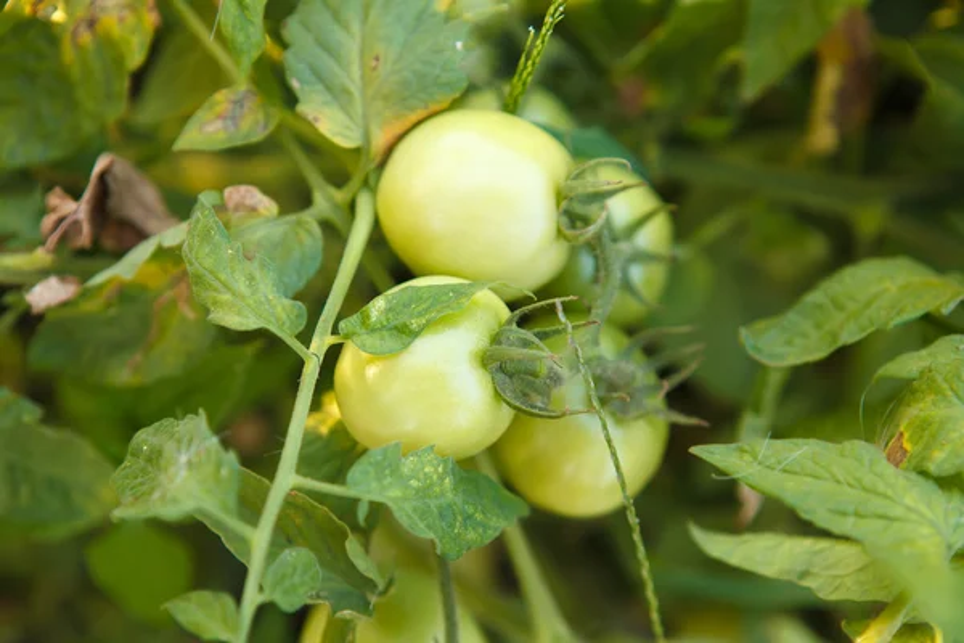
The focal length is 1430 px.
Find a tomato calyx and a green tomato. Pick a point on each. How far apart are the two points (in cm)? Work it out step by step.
Tomato calyx: at (527, 364), depth ≈ 41.8 cm
Green tomato: at (476, 200), depth ≈ 43.5 cm
Difference in the image plane ≈ 5.2 cm
Depth difference = 43.5 − 41.8 = 1.7 cm
Total distance = √(difference in the image plane² + depth difference²) = √(5.2² + 1.7²) = 5.5 cm
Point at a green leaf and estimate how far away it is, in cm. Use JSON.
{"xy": [850, 311], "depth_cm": 46.9}
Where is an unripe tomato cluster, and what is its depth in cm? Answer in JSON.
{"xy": [514, 248], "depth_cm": 43.9}
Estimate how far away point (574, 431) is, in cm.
47.2
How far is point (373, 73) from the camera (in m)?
0.456
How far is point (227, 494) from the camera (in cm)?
38.2
